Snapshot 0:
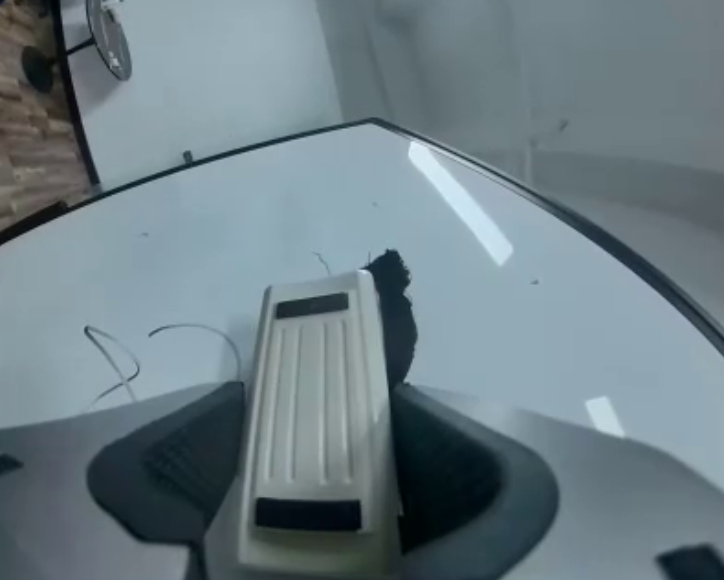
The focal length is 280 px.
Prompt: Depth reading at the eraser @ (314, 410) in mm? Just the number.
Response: 91

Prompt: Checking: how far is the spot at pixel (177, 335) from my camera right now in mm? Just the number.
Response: 144

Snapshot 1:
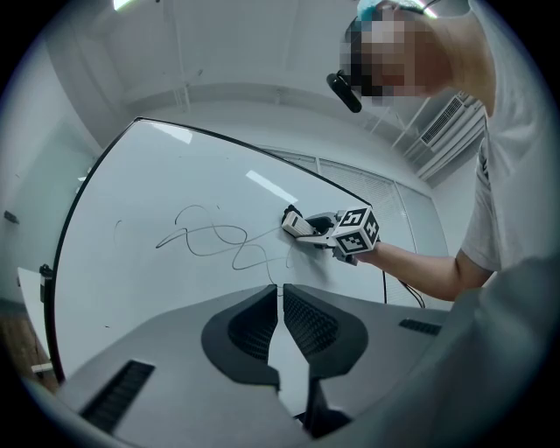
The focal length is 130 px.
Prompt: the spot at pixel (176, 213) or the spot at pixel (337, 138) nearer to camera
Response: spot at pixel (176, 213)

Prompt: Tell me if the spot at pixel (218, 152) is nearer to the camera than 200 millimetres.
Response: No.

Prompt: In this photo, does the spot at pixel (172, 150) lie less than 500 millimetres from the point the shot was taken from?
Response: Yes.

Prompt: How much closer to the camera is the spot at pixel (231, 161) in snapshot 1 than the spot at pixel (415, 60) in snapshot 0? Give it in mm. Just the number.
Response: 1770

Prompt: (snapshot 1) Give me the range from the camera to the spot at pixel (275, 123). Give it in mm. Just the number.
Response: 1353

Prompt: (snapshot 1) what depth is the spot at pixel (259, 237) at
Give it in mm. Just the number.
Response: 330

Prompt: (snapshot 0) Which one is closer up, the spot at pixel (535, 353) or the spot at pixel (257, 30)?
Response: spot at pixel (535, 353)

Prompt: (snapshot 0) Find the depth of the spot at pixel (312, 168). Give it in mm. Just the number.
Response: 298

